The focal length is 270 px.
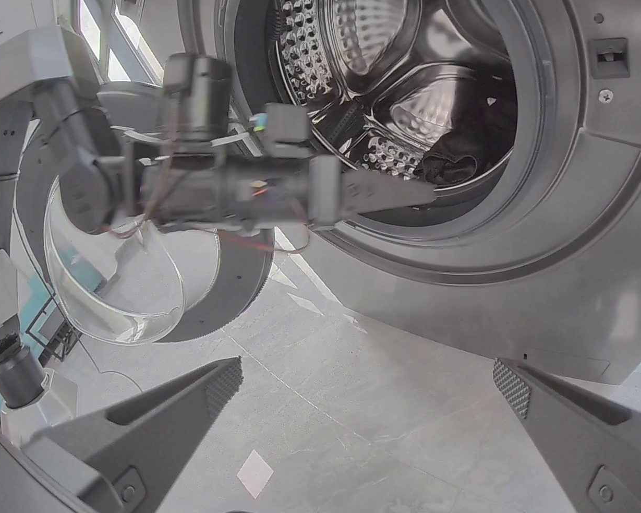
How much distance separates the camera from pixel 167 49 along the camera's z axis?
0.283 meters

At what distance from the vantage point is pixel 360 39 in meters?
0.403

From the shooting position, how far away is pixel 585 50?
0.230 ft

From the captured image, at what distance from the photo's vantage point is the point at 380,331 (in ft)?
1.952

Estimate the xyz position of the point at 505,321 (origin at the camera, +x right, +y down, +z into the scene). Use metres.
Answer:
(0.229, 0.088, 0.292)

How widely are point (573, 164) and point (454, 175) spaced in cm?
17.7

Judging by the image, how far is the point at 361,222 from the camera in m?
0.337

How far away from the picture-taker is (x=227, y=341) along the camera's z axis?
2.845 feet

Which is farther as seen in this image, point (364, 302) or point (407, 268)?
point (364, 302)

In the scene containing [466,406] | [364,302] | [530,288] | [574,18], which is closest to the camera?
[574,18]

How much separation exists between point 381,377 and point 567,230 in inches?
18.05

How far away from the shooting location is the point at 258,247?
0.415 m

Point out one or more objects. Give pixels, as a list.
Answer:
- open glass door (110, 293)

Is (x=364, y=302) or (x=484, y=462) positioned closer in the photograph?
(x=484, y=462)

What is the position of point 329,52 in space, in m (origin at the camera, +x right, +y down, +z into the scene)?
(0.006, -0.413, 0.460)

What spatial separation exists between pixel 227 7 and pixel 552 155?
0.970 ft

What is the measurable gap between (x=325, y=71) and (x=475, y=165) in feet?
1.263

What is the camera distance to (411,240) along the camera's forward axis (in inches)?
11.53
